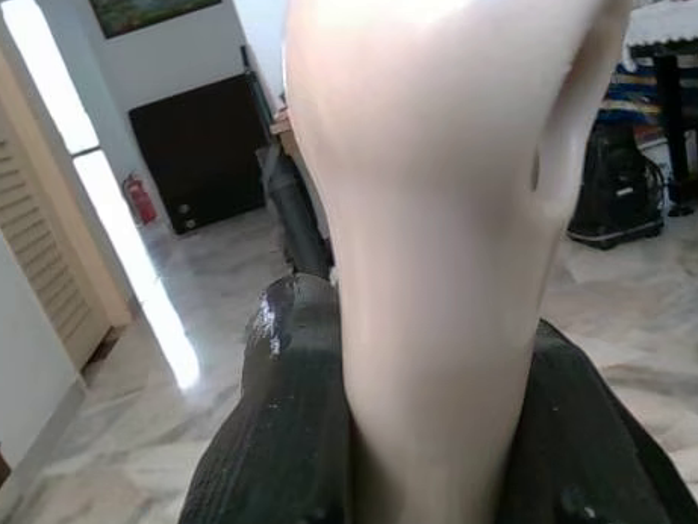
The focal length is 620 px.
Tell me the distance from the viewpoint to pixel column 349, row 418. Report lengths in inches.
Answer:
2.6 in
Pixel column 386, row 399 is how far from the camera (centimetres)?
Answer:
6.2 cm
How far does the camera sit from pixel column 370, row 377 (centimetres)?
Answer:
6.2 cm
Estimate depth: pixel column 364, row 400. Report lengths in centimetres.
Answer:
6.4 cm
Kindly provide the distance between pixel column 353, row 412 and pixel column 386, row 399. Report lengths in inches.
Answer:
0.2 in
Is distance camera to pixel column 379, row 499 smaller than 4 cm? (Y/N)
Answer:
N
